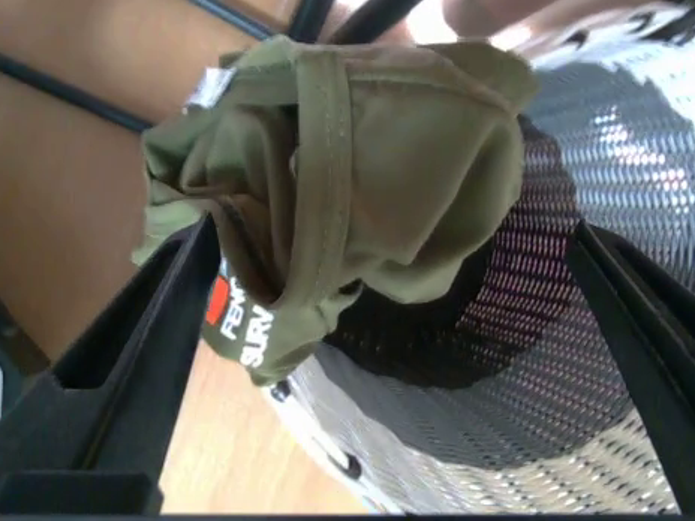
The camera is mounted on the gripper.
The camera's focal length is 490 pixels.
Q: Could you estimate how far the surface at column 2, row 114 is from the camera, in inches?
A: 19
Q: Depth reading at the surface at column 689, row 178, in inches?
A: 18
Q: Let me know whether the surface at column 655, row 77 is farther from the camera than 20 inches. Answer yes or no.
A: No
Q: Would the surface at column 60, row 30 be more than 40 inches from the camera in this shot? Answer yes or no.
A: No
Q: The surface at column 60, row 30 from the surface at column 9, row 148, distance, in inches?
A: 5
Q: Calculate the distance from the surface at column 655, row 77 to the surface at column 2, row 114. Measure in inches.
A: 24
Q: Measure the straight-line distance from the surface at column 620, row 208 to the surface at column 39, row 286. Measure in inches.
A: 25
